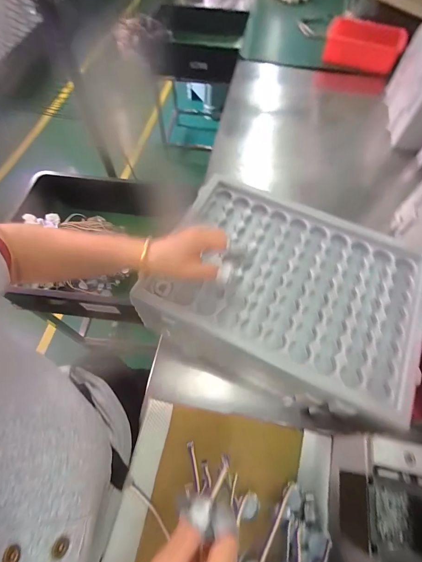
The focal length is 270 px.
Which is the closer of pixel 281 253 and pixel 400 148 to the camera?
pixel 281 253

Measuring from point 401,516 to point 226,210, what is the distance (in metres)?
0.445

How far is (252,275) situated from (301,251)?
94 mm

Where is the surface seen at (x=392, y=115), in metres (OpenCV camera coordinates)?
(0.539, -0.490, 0.831)

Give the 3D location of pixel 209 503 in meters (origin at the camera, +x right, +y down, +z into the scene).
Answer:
(-0.001, 0.185, 0.220)

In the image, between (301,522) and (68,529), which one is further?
(301,522)

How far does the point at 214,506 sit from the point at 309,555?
0.205m

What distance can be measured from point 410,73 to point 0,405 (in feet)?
3.729

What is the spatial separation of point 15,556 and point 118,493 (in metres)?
0.203

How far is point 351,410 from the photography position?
331mm

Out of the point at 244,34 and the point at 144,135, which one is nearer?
the point at 244,34

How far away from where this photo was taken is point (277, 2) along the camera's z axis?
4.326 ft

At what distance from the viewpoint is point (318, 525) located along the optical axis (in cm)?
31.6

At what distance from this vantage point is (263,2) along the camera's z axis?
1331 millimetres

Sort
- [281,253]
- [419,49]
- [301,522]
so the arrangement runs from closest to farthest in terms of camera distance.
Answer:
[301,522]
[281,253]
[419,49]

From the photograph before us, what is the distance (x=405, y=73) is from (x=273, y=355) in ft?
3.175

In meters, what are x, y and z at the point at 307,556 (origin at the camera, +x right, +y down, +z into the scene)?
(0.115, 0.328, 0.314)

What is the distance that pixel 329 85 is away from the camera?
1027mm

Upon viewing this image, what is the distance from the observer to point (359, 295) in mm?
418

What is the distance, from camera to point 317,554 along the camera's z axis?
0.310 meters

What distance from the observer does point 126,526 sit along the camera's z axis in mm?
336

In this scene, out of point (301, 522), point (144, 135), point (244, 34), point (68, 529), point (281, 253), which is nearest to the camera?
point (68, 529)

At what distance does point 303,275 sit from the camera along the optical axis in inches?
16.99
